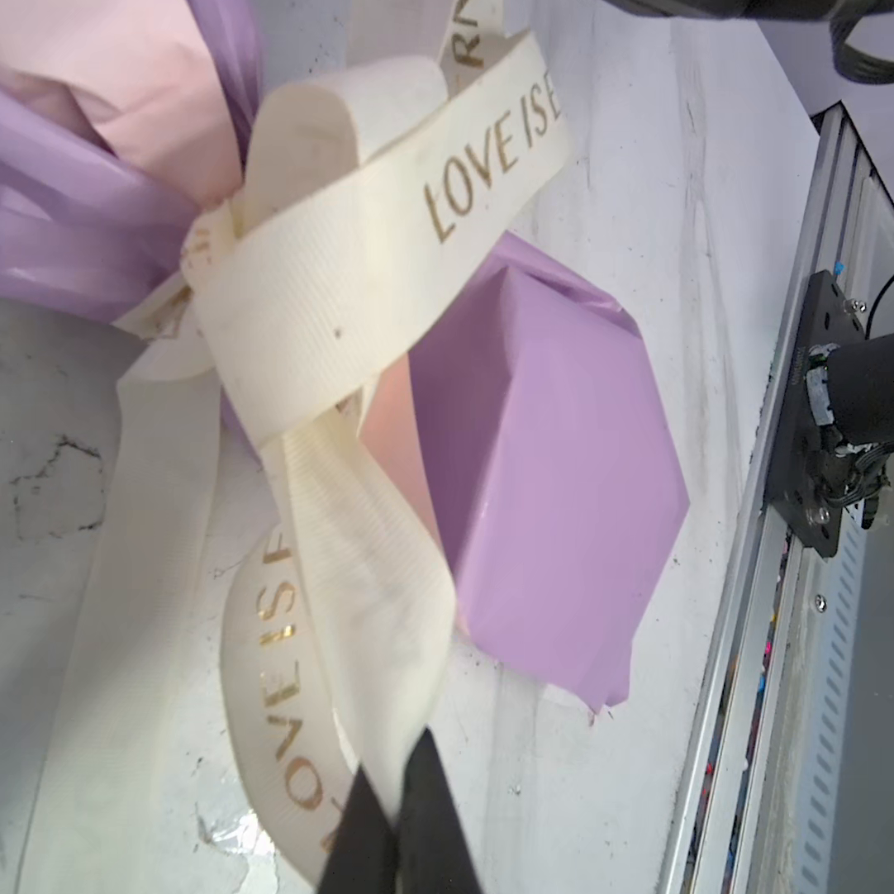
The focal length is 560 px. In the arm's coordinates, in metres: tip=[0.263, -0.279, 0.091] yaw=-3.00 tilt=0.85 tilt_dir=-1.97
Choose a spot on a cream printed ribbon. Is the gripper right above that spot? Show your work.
Cream printed ribbon: pixel (393, 176)
Where the gripper would land: (261, 694)
Offset right in the image ~ -0.018 m (measured in the arm's xy plane; from this camera angle, the point appears right of the landing spot)
Offset up in the image ~ 0.081 m
Image right, in the arm's axes = (cos(yaw), sin(yaw)) = (cos(-3.00), sin(-3.00)) = (-0.990, -0.141)
Image up, in the arm's axes = (-sin(yaw), cos(yaw)) = (0.141, -0.990)
Move = offset right * image right + offset up * image up = -0.018 * (-0.990, -0.141) + 0.081 * (0.141, -0.990) = (0.029, -0.078) m
New position = tip + move = (0.263, -0.279) + (0.029, -0.078) = (0.292, -0.357) m
Distance to move = sqrt(0.029**2 + (-0.078)**2) = 0.083 m
Lined up (within 0.02 m)? 0.083 >= 0.02, so no
